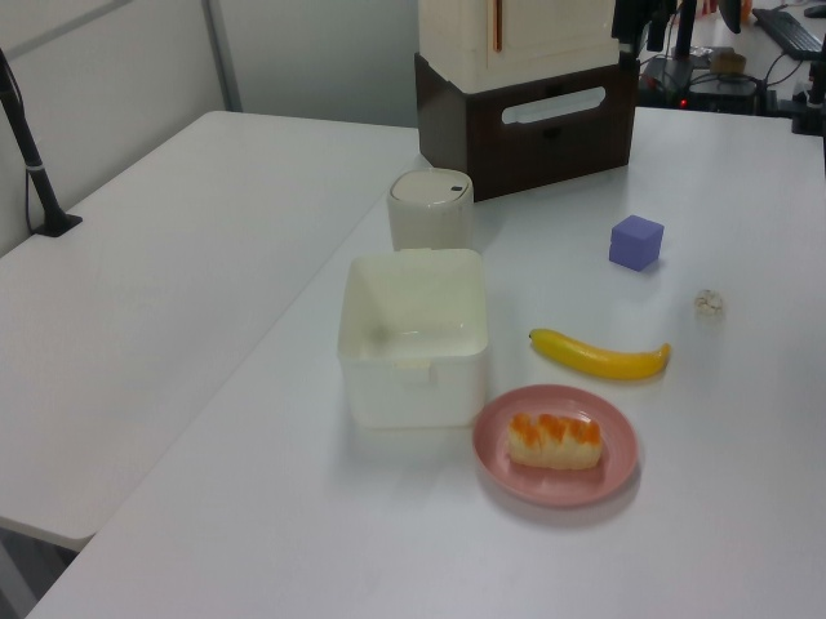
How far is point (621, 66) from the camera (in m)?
1.03
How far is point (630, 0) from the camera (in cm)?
96.7
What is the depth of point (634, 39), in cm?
100.1
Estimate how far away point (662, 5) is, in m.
1.04
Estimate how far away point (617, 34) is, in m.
0.99
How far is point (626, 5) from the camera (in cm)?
97.3
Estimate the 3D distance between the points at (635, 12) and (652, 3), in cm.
3.9
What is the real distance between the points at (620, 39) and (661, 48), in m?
0.12
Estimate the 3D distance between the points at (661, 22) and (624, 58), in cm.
10.3
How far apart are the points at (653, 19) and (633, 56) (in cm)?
9.8
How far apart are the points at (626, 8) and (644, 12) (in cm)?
4.4
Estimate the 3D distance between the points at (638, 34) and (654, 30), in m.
0.10
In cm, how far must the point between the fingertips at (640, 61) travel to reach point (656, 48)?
4.4
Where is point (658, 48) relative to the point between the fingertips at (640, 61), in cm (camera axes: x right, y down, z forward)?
3.1, -2.5, 2.1
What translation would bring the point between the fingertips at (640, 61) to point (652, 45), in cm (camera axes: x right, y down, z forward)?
2.3, -2.9, 2.5
